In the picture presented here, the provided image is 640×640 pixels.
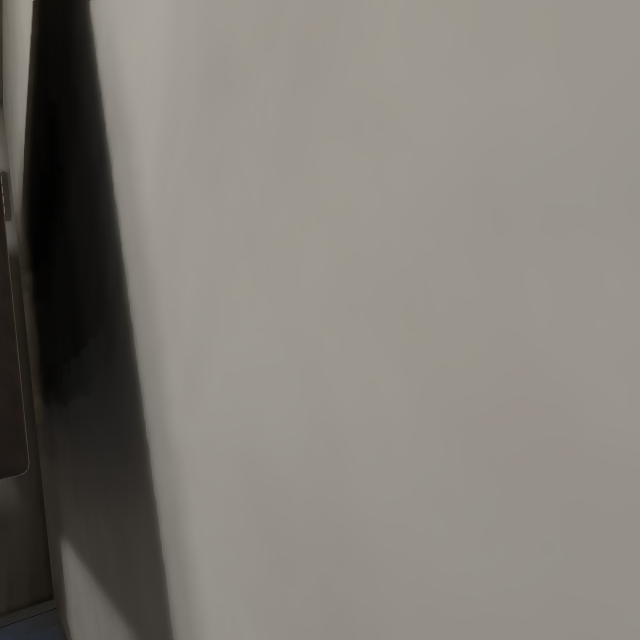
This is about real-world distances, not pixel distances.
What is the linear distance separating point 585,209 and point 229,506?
38.8 centimetres

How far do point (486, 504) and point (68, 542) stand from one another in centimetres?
199.0

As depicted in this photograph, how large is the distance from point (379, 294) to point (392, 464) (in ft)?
0.282

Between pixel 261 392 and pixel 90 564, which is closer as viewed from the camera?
pixel 261 392

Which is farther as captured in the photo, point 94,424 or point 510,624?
point 94,424

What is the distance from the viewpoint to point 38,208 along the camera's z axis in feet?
5.781

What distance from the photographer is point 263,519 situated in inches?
15.48

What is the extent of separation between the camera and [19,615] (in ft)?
8.661

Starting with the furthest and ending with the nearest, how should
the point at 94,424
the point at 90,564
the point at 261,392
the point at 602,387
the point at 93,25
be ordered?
the point at 90,564 → the point at 94,424 → the point at 93,25 → the point at 261,392 → the point at 602,387

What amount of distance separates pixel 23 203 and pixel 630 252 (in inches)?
107.04

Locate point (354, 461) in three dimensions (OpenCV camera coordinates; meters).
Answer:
(0.019, 0.079, 0.284)

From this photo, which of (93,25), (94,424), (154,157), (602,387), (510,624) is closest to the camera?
(602,387)

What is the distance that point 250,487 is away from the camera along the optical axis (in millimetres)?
409

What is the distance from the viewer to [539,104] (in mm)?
175

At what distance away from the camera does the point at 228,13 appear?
37.5 centimetres

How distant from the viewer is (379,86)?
0.243 metres

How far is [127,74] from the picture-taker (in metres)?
0.628

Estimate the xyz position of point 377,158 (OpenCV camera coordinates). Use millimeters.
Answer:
(28, -79, 248)

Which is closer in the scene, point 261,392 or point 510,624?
point 510,624

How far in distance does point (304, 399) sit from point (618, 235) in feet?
0.695

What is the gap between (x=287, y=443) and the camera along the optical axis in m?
0.350

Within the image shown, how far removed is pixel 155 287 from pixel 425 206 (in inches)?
17.50

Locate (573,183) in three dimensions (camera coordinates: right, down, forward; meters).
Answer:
(0.083, -0.045, 0.167)
